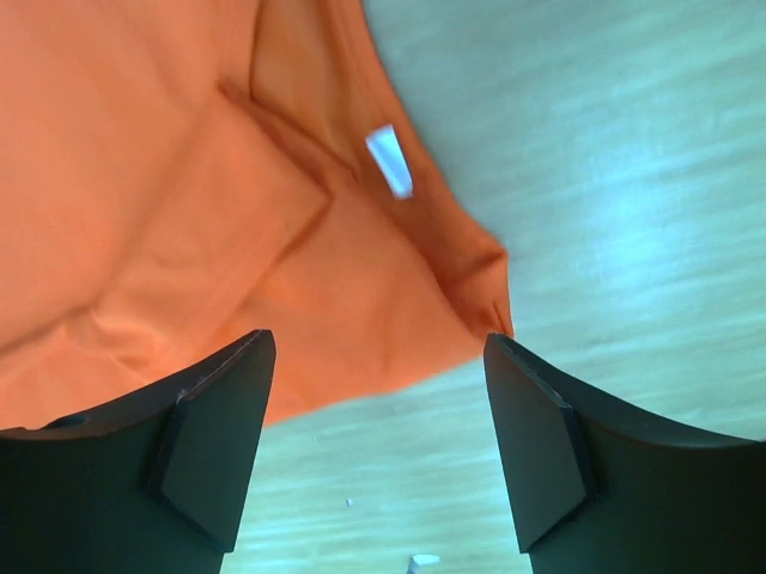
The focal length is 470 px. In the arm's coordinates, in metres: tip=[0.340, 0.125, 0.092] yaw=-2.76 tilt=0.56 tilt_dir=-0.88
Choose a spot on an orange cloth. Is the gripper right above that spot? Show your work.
Orange cloth: pixel (198, 197)
Spot straight below the gripper: (409, 271)
Offset right in the picture ≈ -0.104 m
Offset up in the picture ≈ 0.031 m
Picture right, in the arm's axes = (cos(yaw), sin(yaw)) = (cos(-2.76), sin(-2.76)) = (-0.928, -0.372)
Picture up, in the arm's axes = (-sin(yaw), cos(yaw)) = (0.372, -0.928)
Move = offset right · picture right + offset up · picture up = -0.104 · (-0.928, -0.372) + 0.031 · (0.372, -0.928) = (0.108, 0.010) m
Goal = tip + move = (0.340, 0.125) + (0.108, 0.010) = (0.448, 0.135) m
Distance to move = √(0.108² + 0.010²) = 0.108 m
Lined up (within 0.02 m)? 0.108 ≥ 0.02, so no
